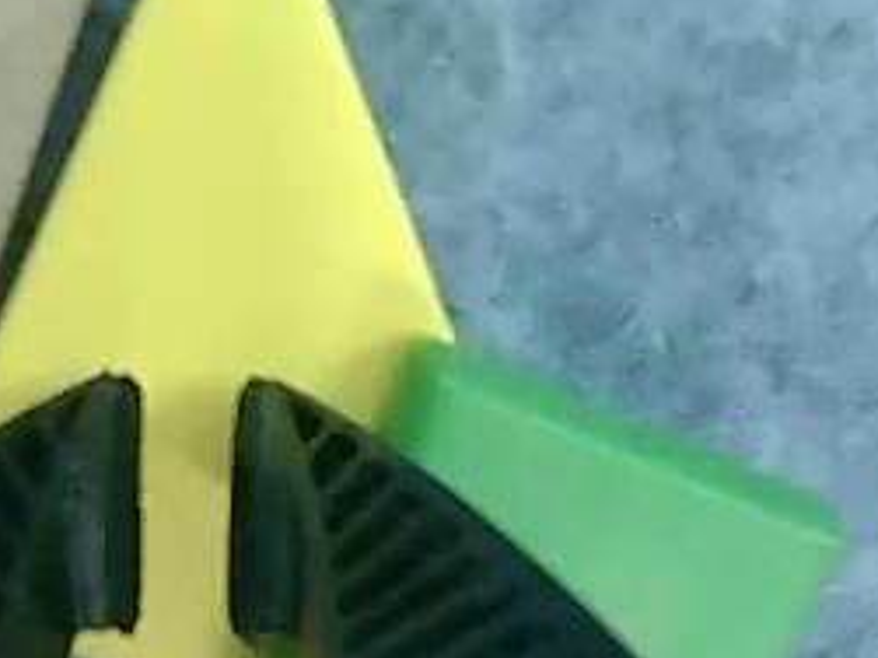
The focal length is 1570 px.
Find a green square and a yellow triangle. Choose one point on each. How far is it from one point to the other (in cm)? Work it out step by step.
Green square: at (704, 558), depth ≈ 11.6 cm
Yellow triangle: at (229, 236), depth ≈ 11.9 cm
Gap across the image ≈ 4.2 cm
Depth gap = 11.9 - 11.6 = 0.3 cm
Total distance = sqrt(gap across the image^2 + depth gap^2) = sqrt(4.2^2 + 0.3^2) = 4.2 cm
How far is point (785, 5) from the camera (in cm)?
12.5
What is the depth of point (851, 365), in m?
0.13
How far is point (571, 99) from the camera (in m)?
0.13
